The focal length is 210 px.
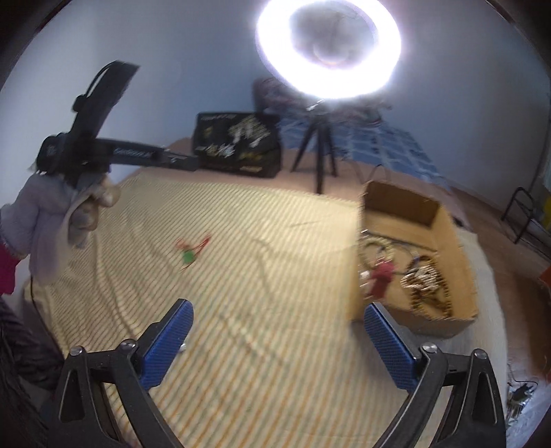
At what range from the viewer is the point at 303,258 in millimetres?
303

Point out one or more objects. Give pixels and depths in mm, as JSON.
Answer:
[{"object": "cloth", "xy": [276, 241], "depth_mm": 328}]

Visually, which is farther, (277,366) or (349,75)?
(349,75)

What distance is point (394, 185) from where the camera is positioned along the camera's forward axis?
1.143 ft

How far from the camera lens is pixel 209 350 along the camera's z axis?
8.02 inches

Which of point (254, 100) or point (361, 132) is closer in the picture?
point (361, 132)

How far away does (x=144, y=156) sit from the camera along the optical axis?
0.469 feet

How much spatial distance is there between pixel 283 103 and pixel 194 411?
1324 millimetres

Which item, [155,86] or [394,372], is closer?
[394,372]

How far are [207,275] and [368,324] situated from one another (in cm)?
22.8

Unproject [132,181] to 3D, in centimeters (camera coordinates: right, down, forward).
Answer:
(-40.7, -16.3, 48.0)

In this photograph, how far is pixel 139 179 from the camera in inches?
19.17

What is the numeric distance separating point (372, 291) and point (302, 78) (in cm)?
38.5

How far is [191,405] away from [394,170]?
2.359 feet

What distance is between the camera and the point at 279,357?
0.202 m

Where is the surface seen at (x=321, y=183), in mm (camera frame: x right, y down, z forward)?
(95, -119, 439)

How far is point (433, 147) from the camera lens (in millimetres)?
1245

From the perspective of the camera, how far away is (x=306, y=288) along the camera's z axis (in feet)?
0.872
